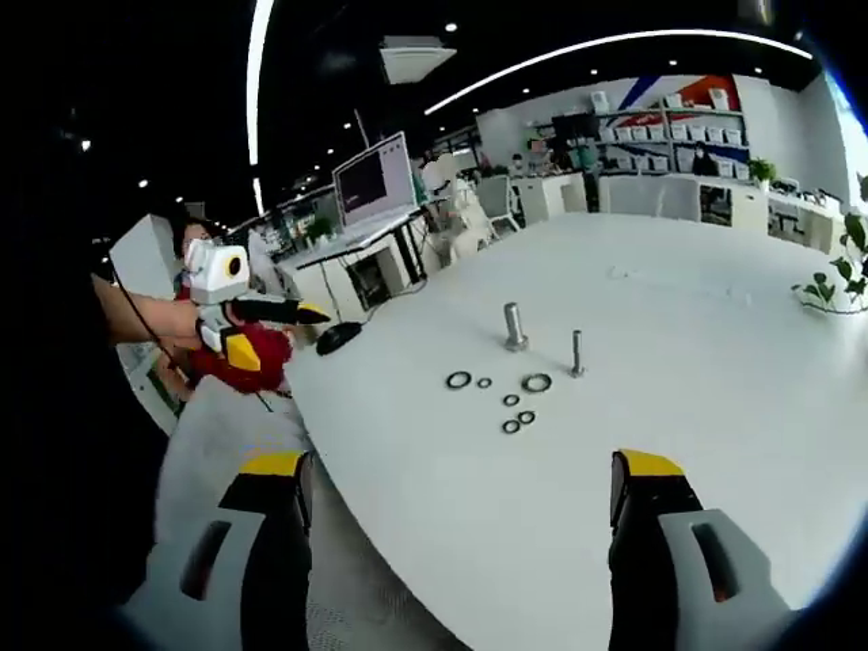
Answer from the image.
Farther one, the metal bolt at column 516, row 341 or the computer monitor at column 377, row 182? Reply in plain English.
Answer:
As for the metal bolt at column 516, row 341 and the computer monitor at column 377, row 182, the farther away is the computer monitor.
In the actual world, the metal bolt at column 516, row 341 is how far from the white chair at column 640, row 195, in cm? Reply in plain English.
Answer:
The vector from the metal bolt at column 516, row 341 to the white chair at column 640, row 195 has a length of 96.1 cm.
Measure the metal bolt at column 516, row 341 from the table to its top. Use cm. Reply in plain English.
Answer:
The metal bolt at column 516, row 341 rises 6.6 cm from the table.
